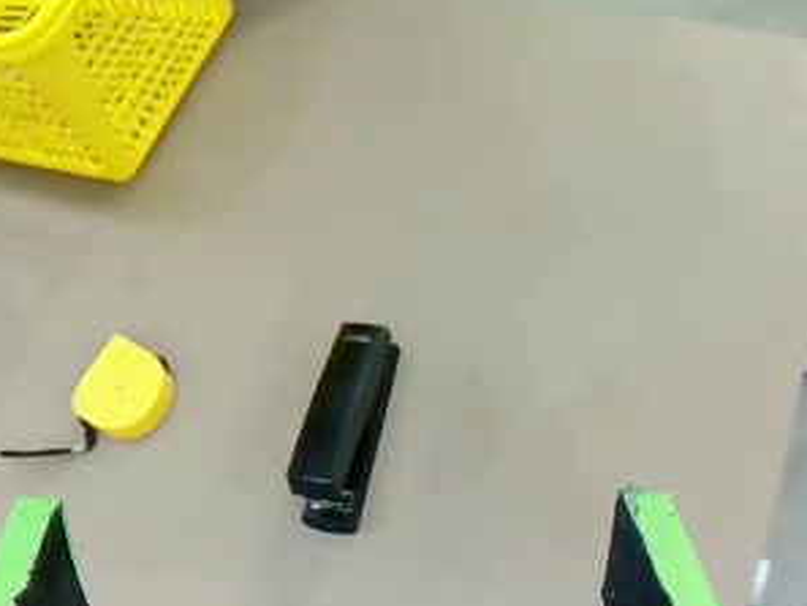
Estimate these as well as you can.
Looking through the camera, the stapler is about 527 millimetres away.
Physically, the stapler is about 121 millimetres in length.
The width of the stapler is 42 millimetres.
